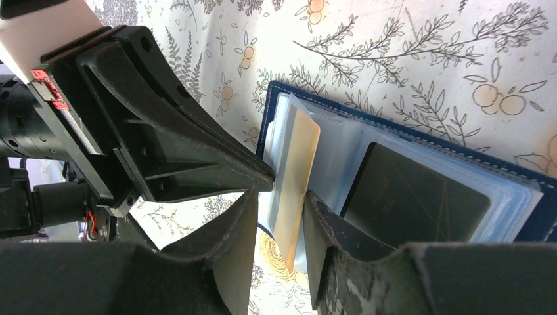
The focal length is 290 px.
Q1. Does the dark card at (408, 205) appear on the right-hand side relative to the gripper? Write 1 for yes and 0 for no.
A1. 1

